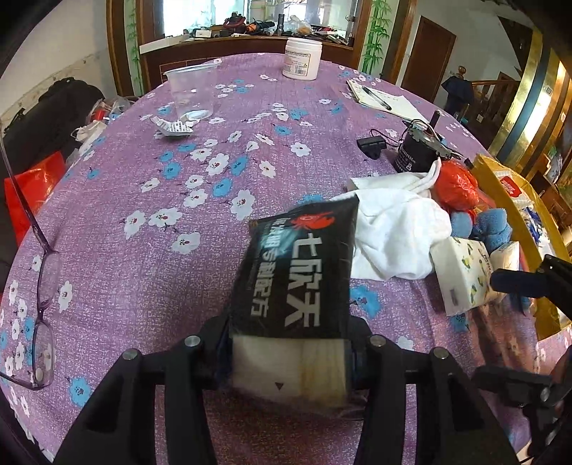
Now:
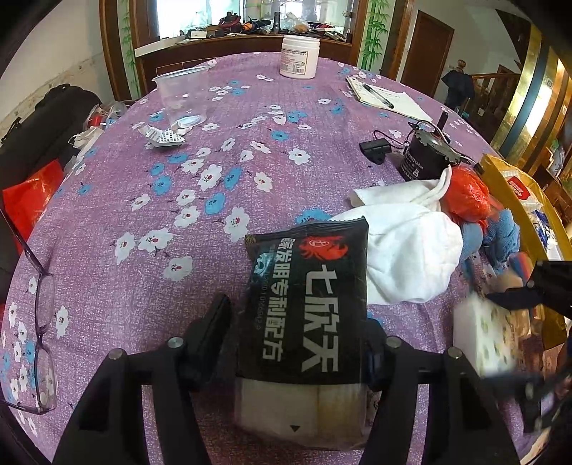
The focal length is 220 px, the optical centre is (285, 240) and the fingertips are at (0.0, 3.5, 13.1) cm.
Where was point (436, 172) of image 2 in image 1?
[427, 165]
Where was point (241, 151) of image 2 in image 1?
[247, 142]
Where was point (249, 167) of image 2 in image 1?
[255, 155]
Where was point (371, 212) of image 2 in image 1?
[365, 195]
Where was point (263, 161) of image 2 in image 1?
[267, 151]
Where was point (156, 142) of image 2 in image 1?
[166, 132]
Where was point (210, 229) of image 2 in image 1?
[217, 209]
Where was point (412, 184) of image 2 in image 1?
[403, 174]
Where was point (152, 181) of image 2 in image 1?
[162, 167]
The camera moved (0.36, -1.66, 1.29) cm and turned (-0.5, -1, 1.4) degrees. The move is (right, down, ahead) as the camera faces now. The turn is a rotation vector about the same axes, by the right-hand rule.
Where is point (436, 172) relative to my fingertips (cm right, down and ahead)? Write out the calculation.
Match in image 1: (427, 165)
Lens distortion: too large to triangulate
Depth by eye ≈ 16.7 cm
Right of the camera ≈ 14.5 cm
Down from the camera ≈ -6.5 cm
From the fingertips = (right, down, depth) - fingertips = (14.5, -6.5, 16.7) - (0.0, 3.5, 13.1) = (14.5, -10.0, 3.6) cm
Between the fingers? no
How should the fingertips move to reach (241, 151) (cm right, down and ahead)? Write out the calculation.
Match in image 1: (247, 142)
Lens distortion: too large to triangulate
Depth by eye ≈ 18.9 cm
Right of the camera ≈ -4.0 cm
Down from the camera ≈ -8.2 cm
From the fingertips = (right, down, depth) - fingertips = (-4.0, -8.2, 18.9) - (0.0, 3.5, 13.1) = (-4.0, -11.7, 5.8) cm
Between the fingers? no
